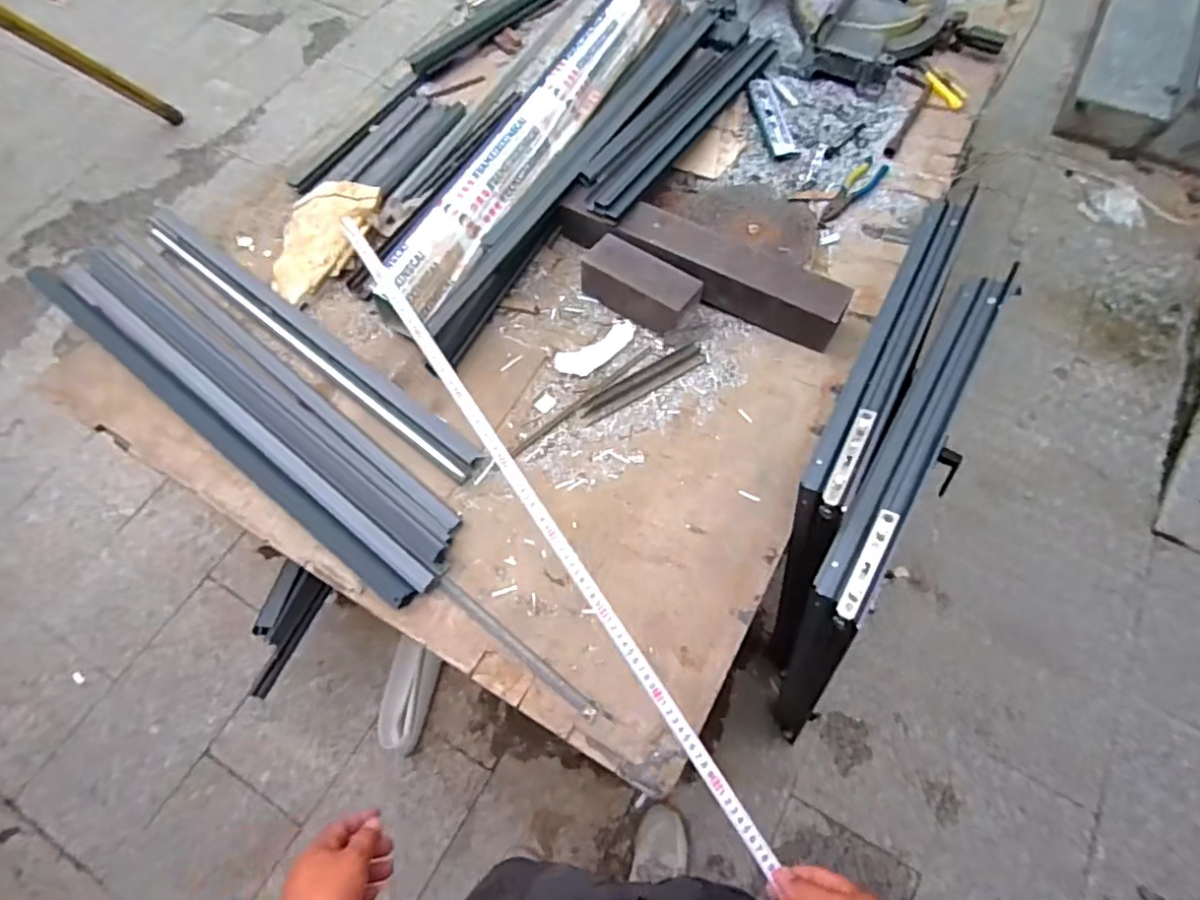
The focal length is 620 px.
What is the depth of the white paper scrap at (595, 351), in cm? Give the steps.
Endpoints: (556, 370), (635, 327)
Real size: about 15.3 cm
Size in pixels = sqrt((635 - 556)^2 + (370 - 327)^2) = 90 px
Depth = focal length * real size / size in pixels = 620 * 15.3 / 90 = 105.4 cm
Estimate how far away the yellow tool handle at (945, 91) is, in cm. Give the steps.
Endpoints: (924, 73), (961, 109)
Real size: about 11.0 cm
Size in pixels = sqrt((961 - 924)^2 + (109 - 73)^2) = 52 px
Depth = focal length * real size / size in pixels = 620 * 11.0 / 52 = 131.2 cm
